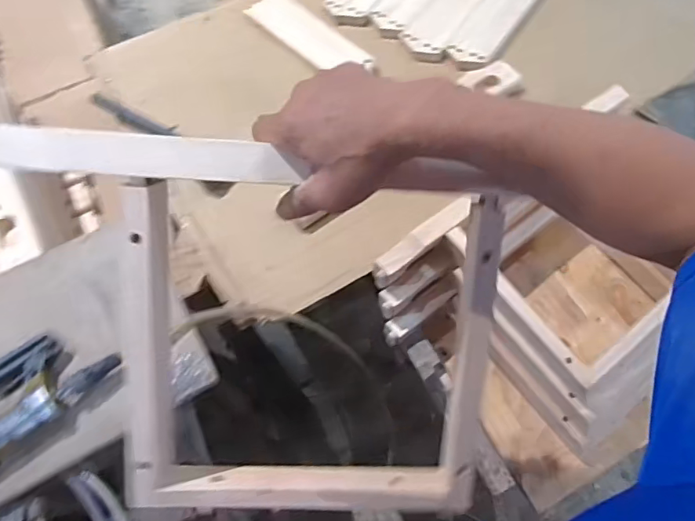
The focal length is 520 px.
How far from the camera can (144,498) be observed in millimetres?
455

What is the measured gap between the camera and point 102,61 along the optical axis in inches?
43.48

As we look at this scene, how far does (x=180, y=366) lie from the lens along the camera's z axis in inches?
25.72

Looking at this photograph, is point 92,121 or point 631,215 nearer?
point 631,215

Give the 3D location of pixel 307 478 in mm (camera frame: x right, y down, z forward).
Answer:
(-35, 200, 474)

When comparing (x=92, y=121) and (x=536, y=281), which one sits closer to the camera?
(x=536, y=281)

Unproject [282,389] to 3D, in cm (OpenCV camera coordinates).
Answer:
(-17.6, 36.2, 146.6)

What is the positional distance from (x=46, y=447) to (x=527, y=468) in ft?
1.978

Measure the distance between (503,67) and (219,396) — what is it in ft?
3.294

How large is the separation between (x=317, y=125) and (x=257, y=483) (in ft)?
1.035

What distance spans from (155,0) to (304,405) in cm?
184.7

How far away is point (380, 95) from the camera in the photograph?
353mm

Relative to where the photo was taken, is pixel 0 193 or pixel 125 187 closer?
pixel 125 187

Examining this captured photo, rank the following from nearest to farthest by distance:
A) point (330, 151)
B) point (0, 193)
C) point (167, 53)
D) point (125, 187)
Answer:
point (330, 151), point (125, 187), point (0, 193), point (167, 53)

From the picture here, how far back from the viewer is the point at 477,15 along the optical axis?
40.65 inches

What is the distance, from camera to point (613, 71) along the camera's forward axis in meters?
1.010

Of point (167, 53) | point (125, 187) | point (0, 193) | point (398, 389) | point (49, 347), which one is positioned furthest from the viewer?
point (398, 389)

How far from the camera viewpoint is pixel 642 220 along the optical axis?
307 millimetres

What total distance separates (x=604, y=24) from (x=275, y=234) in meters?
0.781

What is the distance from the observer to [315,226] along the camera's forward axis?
34.27 inches

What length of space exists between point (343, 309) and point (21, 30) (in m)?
1.052

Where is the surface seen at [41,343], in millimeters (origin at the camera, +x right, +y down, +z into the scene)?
(-360, 101, 664)

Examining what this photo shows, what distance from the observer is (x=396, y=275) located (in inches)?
27.81
